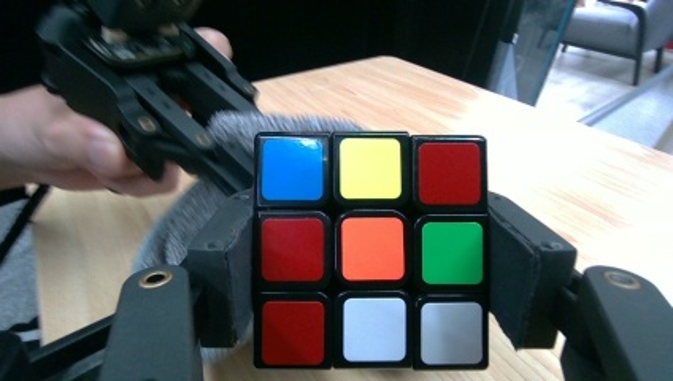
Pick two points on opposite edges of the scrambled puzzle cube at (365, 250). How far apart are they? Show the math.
True span ≈ 5.7 cm
Edges: (254, 250), (488, 250)
Span in pixels = 488 − 254 = 234 px
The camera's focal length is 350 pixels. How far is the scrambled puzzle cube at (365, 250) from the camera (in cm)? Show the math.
Distance from the camera = focal length × true span / span in pixels = 350 × 5.7 / 234 = 8.5 cm
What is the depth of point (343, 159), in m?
0.08
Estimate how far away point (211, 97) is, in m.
0.18
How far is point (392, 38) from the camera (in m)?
1.51
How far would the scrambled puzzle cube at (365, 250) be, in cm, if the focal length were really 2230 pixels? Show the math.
Distance from the camera = focal length × true span / span in pixels = 2230 × 5.7 / 234 = 54.3 cm
